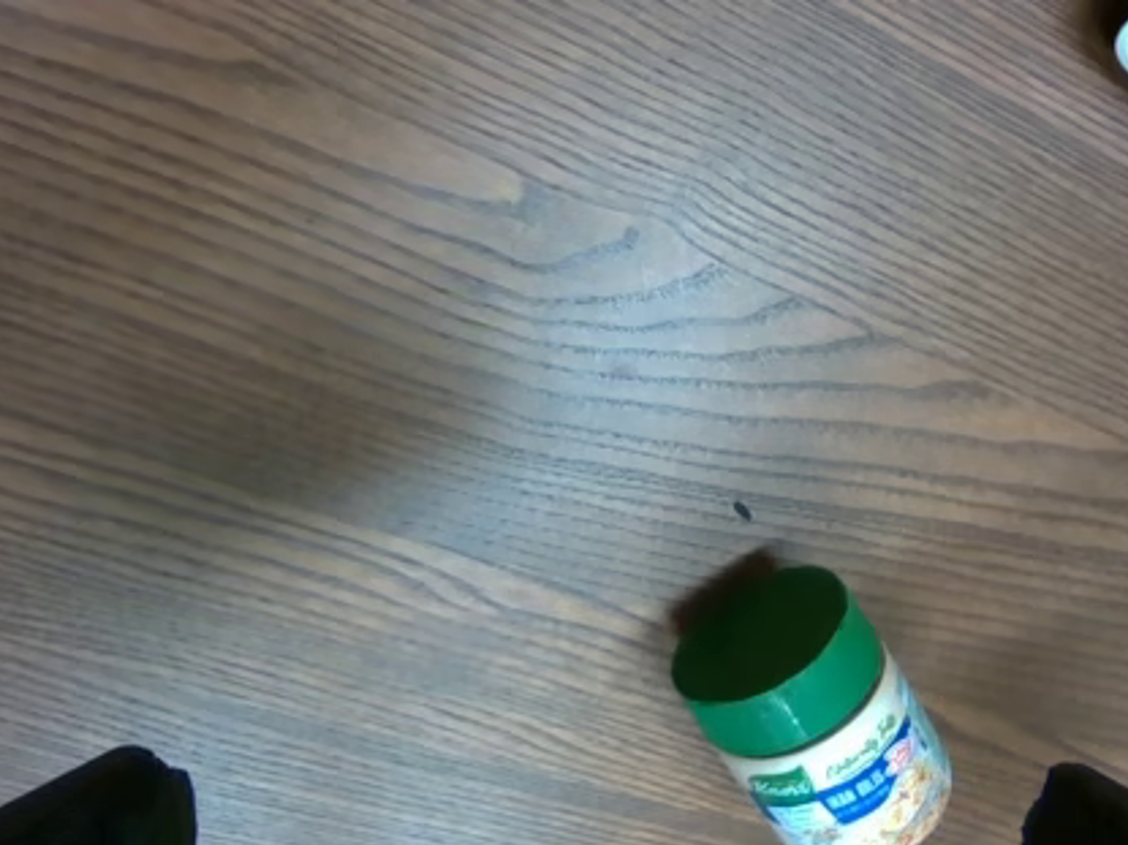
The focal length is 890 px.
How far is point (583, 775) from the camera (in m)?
0.330
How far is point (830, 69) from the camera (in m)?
0.290
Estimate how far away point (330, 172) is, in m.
0.264
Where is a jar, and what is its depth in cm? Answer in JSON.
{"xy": [789, 677], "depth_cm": 26.5}
